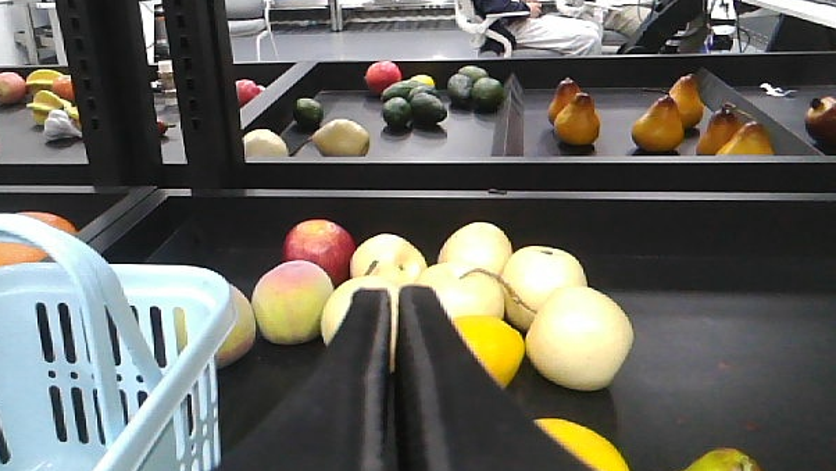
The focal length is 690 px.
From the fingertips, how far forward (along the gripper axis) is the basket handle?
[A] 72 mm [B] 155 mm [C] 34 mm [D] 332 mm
B
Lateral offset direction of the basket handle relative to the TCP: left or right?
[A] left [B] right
A
